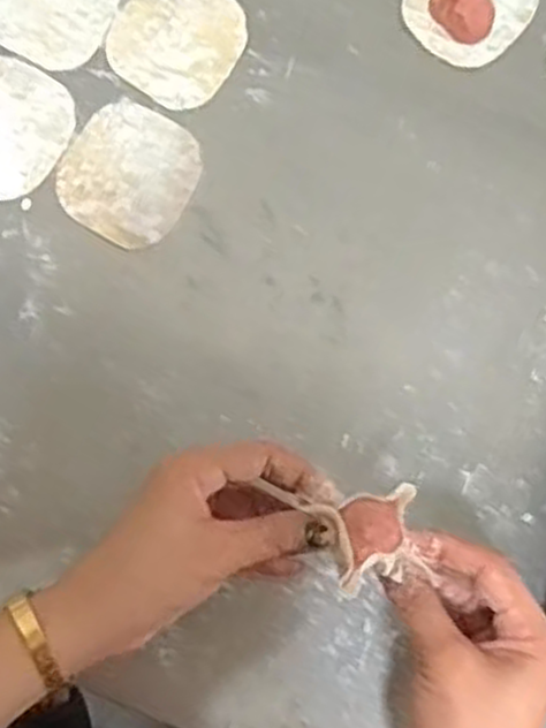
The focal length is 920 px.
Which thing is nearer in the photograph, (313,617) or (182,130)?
(313,617)

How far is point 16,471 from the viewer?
49.6 cm

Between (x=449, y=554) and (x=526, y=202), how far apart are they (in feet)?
0.799

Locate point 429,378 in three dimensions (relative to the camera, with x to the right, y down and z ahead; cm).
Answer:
(8.7, 0.8, 53.2)

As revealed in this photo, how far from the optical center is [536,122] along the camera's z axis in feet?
1.882

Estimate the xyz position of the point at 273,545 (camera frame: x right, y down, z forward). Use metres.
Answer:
(0.000, 0.081, 0.414)

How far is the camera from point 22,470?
0.496m

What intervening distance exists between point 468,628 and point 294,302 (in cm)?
20.0

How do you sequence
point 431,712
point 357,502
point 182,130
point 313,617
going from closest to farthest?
point 431,712
point 357,502
point 313,617
point 182,130

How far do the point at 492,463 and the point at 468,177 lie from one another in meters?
0.169

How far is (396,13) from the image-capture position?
57.7 centimetres

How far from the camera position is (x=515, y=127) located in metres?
0.571

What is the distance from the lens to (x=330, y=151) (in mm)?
555

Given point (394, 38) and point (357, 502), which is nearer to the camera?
point (357, 502)

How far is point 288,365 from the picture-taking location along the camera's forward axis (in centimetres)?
52.6

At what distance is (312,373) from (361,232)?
9.0cm

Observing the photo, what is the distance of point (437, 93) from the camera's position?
22.40 inches

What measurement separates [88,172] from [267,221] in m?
0.109

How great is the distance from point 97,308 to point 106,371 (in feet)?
0.125

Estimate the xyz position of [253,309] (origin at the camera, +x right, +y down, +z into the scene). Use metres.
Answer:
(-0.012, -0.031, 0.530)

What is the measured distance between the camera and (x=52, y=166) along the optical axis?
532 mm

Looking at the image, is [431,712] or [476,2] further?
[476,2]

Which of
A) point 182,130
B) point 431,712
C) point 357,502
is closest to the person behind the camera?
point 431,712
